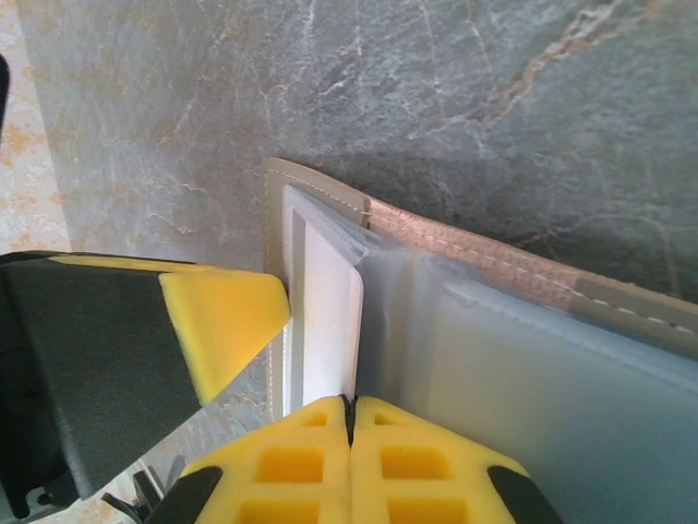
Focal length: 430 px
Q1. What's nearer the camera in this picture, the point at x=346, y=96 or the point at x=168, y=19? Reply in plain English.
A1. Going with the point at x=346, y=96.

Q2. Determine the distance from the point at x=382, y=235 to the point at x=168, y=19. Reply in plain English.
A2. Around 14.0cm, point to point.

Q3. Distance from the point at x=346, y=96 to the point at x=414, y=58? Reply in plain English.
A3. Close to 2.2cm.

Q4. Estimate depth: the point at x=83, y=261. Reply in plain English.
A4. The point at x=83, y=261 sits about 11.4cm away.

